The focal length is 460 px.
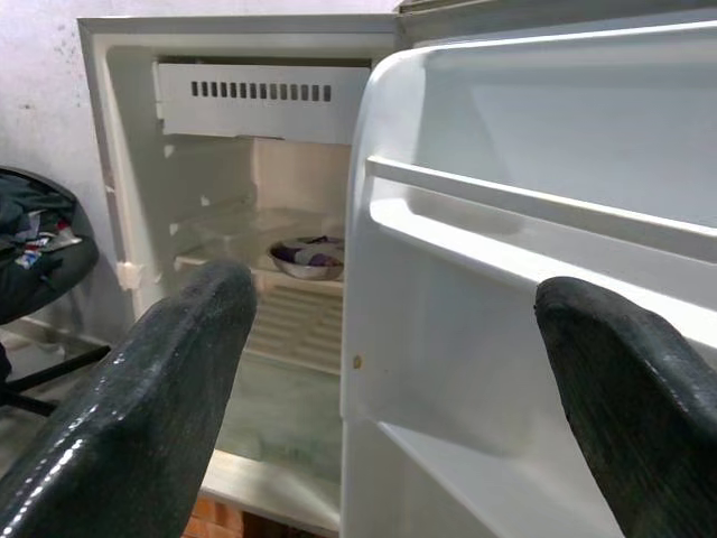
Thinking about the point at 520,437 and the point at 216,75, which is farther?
the point at 216,75

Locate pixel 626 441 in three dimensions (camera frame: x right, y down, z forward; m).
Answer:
(0.041, 0.028, 0.070)

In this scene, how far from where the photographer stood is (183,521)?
68 millimetres

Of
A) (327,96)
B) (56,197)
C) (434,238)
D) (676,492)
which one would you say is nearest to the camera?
(676,492)

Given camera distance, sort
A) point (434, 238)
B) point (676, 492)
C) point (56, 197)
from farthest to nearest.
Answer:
point (56, 197) → point (434, 238) → point (676, 492)

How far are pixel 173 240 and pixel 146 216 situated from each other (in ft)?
0.237

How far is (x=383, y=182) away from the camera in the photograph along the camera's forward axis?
1.255ft

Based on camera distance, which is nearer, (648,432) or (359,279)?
(648,432)

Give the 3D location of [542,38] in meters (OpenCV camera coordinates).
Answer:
(0.124, -0.151, 0.307)

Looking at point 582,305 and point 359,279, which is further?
point 359,279

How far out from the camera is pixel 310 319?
0.891m

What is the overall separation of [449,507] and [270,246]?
0.483 meters

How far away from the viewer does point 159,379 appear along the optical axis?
0.061 meters

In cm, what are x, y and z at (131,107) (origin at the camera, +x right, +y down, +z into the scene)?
(-31.8, -21.7, 63.5)

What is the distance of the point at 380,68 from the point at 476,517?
0.366m

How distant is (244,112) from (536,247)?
48.9 centimetres

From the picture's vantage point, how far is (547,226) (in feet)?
0.885

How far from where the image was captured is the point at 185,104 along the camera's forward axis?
0.661 meters

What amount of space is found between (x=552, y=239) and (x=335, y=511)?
27.18 inches

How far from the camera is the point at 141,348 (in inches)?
2.53

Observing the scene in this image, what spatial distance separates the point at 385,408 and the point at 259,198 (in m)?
0.619

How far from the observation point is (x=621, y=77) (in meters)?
0.272

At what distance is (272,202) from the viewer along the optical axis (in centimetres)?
95.7
